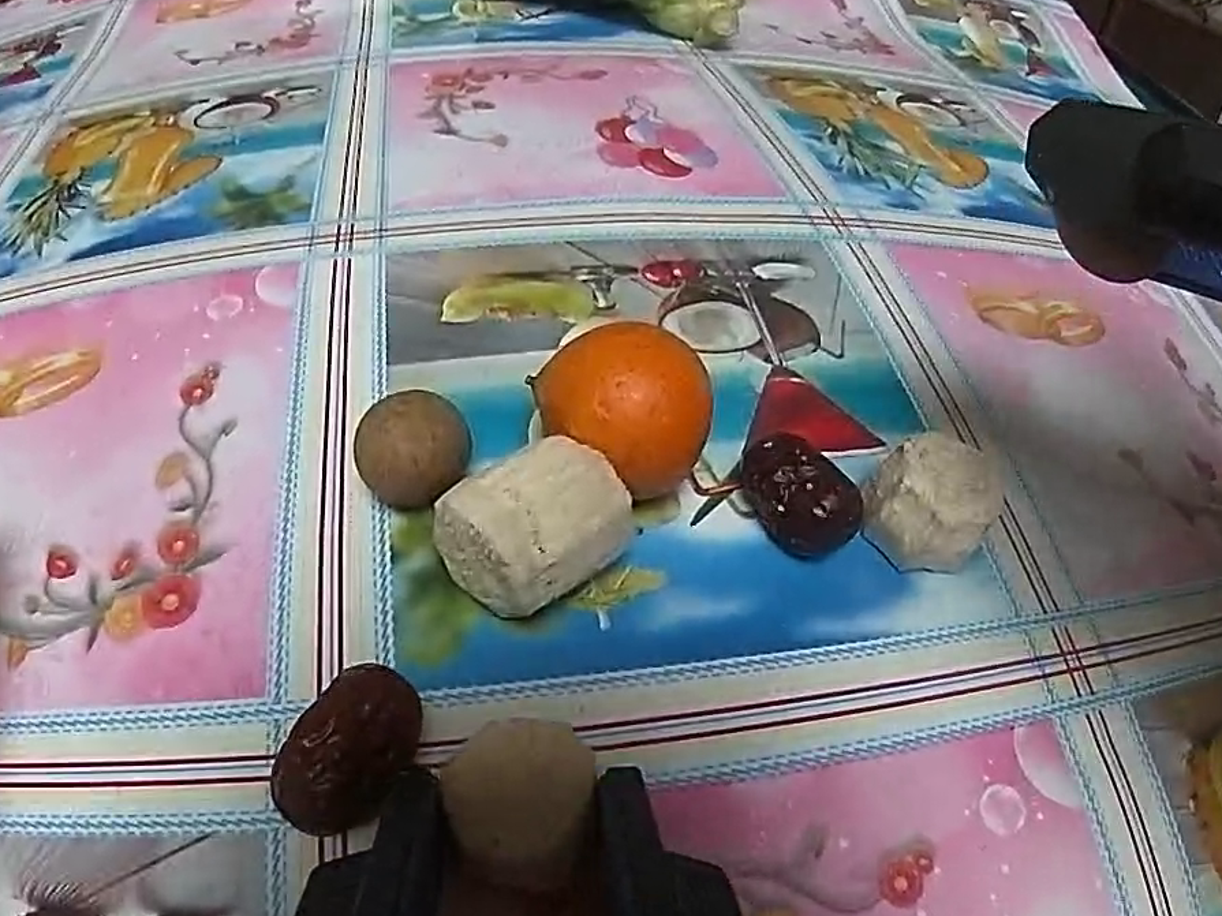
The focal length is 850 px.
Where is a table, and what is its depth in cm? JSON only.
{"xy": [1211, 688], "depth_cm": 14.0}
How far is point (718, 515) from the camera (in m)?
0.164
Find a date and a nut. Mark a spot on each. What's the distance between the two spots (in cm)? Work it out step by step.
Date: pixel (347, 766), depth ≈ 12.0 cm
Nut: pixel (413, 449), depth ≈ 15.2 cm
Gap in the image plane ≈ 5.1 cm
Depth gap = 15.2 − 12.0 = 3.2 cm
Distance = √(gap in the image plane² + depth gap²) = √(5.1² + 3.2²) = 6.0 cm
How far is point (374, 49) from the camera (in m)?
0.309
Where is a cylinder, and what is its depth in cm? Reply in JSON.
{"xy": [531, 527], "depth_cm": 13.4}
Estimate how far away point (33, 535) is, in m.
0.160
